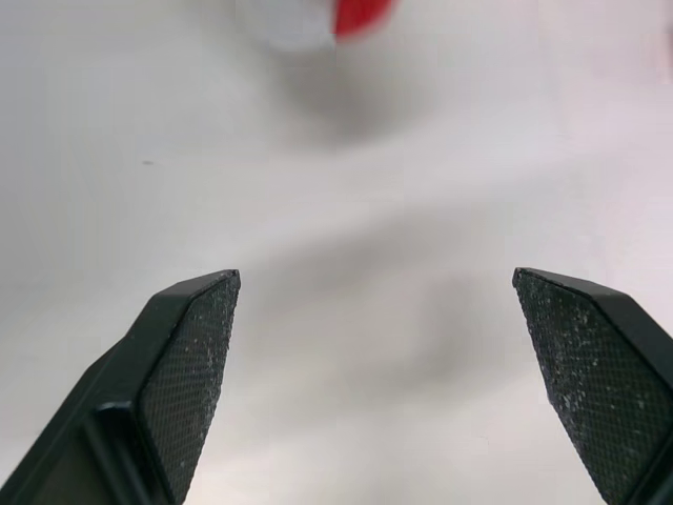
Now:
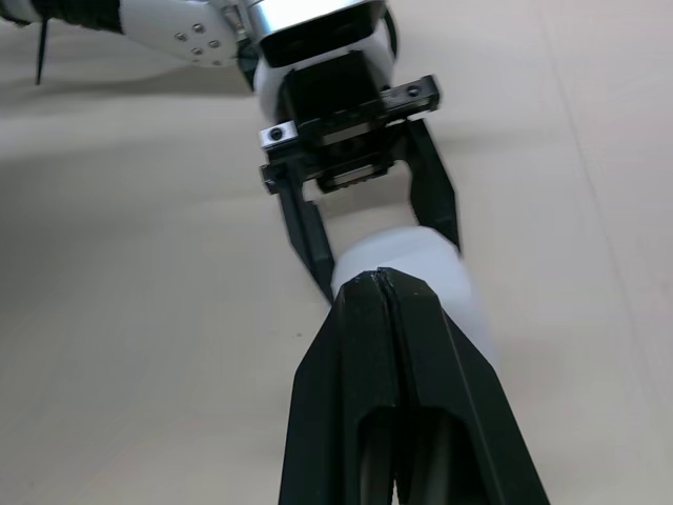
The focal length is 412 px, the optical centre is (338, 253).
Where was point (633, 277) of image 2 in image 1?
[555, 46]
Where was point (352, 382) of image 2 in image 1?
on the gripper
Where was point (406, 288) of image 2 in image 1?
on the gripper
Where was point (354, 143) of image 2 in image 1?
out of view
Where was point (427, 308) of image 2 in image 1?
on the gripper
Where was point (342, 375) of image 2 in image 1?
on the gripper
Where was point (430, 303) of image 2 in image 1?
on the gripper
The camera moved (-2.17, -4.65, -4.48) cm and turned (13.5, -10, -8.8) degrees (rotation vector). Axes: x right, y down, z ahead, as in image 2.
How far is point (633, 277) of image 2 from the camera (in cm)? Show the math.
Match in image 1: (555, 46)
Lens distortion: small
Corrected for the turn = (555, 46) rotated by (-13.5, 10, 8.8) degrees = (658, 181)
Shift in y = 181 - 277 = -96 px
Pixels from centre = 181 - 253 = -72 px
Depth = (focal length * move down - pixels from centre * move ahead) / shift = (412 * (-4.65) - (-72) * (-4.48)) / (-96) = (-1915.8 - 322.56) / (-96) = -2238.36 / (-96) = 23.3 cm
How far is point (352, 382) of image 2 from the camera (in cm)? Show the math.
Match in image 1: it moves with the camera, so can't triangulate
Estimated depth ≈ 6.0 cm
